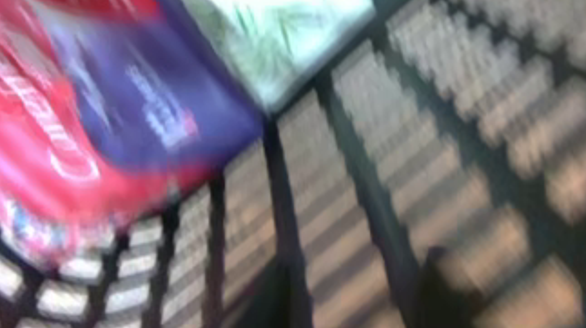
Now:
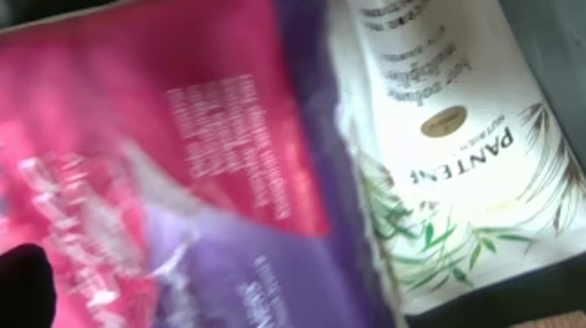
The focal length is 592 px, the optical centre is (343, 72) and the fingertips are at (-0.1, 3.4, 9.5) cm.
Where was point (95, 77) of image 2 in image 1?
out of view
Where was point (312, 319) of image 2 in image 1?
[177, 79]
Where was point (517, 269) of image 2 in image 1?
[322, 47]
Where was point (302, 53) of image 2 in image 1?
out of view
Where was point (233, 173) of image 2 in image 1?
out of view
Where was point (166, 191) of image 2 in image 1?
[57, 17]
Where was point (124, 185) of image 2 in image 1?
[31, 23]
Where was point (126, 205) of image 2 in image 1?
[36, 36]
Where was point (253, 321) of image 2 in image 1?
[142, 94]
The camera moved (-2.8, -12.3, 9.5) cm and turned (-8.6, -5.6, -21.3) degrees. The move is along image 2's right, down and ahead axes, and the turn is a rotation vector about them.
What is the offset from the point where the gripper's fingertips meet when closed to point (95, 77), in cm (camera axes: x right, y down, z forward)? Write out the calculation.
In image 1: out of view, so can't triangulate
Depth: about 14.1 cm
Right of the camera = (x - centre x) * depth / focal length = (95 - 343) * 14.1 / 592 = -5.9 cm
Down from the camera = (y - centre y) * depth / focal length = (77 - 72) * 14.1 / 592 = 0.1 cm
Offset = (right, down, depth) - fingertips = (-5.9, 0.1, 14.1) - (-0.1, 3.4, 9.5) = (-5.8, -3.3, 4.6) cm
Would the fingertips close on that exact spot? no
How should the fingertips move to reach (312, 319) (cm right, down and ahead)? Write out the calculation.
In image 1: (177, 79)
Lens distortion: small
With the camera's turn undone = (177, 79) rotated by (8.6, 5.6, 21.3) degrees = (260, -58)
Disparity in y = -58 - 319 = -377 px
Pixels from centre = -58 - 72 = -130 px
Depth = (focal length * move down - pixels from centre * move ahead) / disparity = (592 * (-12.3) - (-130) * 9.5) / (-377) = (-7281.6 - (-1235)) / (-377) = -6046.6 / (-377) = 16.0 cm
Right of the camera = (x - centre x) * depth / focal length = (312 - 343) * 16.0 / 592 = -0.8 cm
Down from the camera = (y - centre y) * depth / focal length = (319 - 72) * 16.0 / 592 = 6.7 cm
Offset = (right, down, depth) - fingertips = (-0.8, 6.7, 16.0) - (-0.1, 3.4, 9.5) = (-0.7, 3.3, 6.5) cm
Would the fingertips close on that exact spot? no
